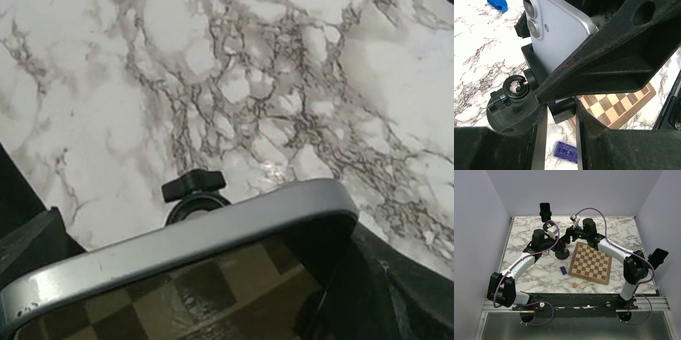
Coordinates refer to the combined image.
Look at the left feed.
Question: From the camera's point of view, is the spot at (86, 91) more than 1 meter away?
Answer: No.

Question: Camera distance of the phone seen at (184, 316)?
Answer: 0.115 meters.

Question: How much depth separates the spot at (55, 271) from the spot at (11, 51)?
Answer: 0.406 meters.

